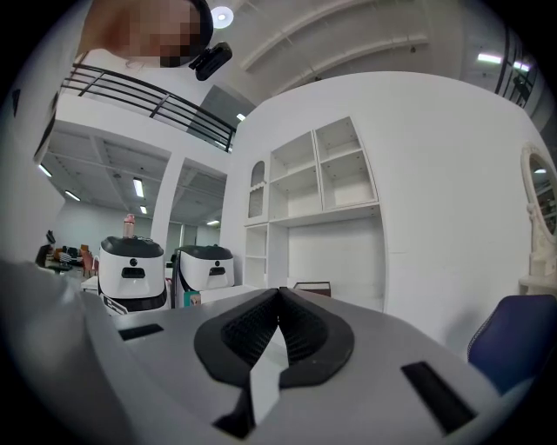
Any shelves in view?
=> Yes.
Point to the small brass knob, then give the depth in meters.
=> No small brass knob in view, so I can't say.
